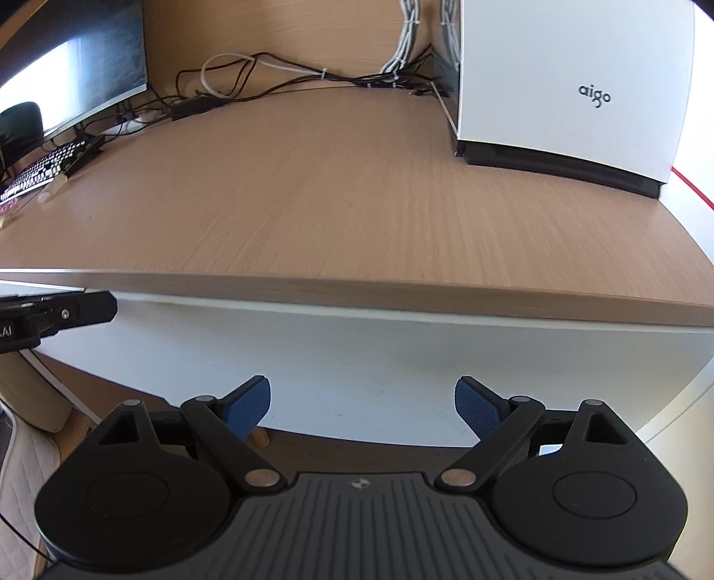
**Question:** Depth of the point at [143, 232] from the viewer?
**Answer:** Close to 186 mm.

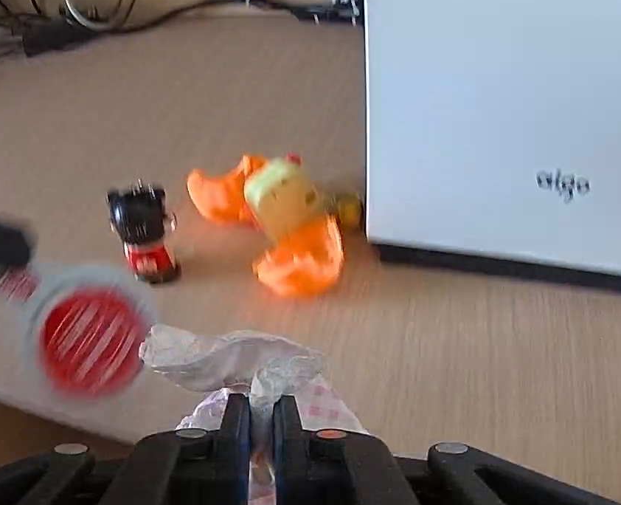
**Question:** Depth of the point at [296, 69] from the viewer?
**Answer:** Close to 535 mm.

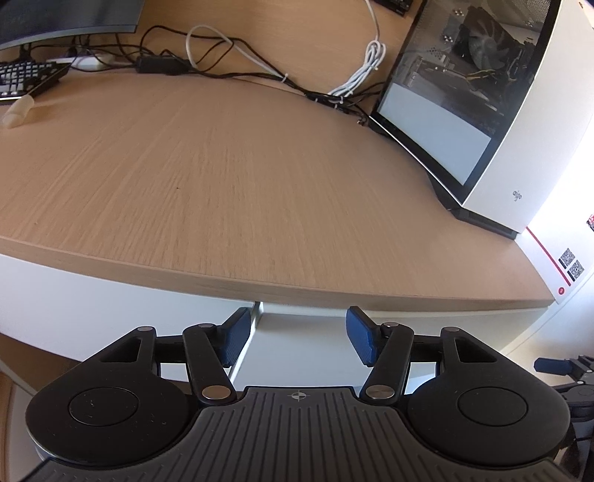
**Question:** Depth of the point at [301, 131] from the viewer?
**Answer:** Close to 365 mm.

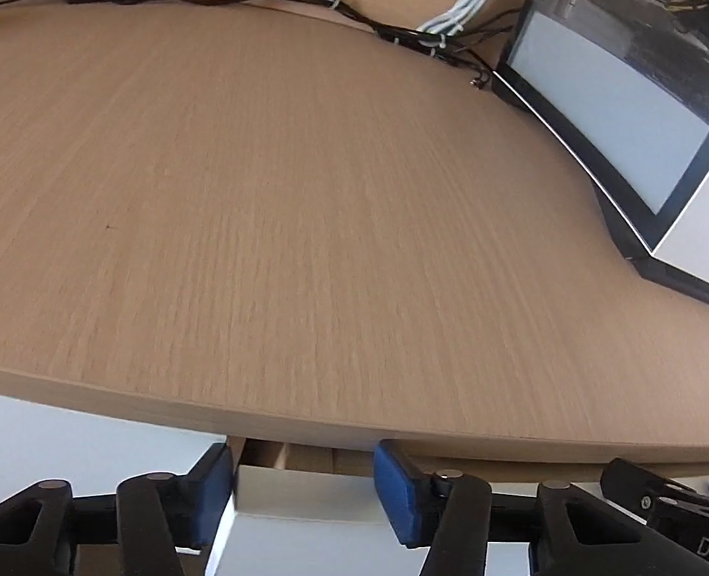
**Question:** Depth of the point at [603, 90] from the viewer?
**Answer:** Close to 365 mm.

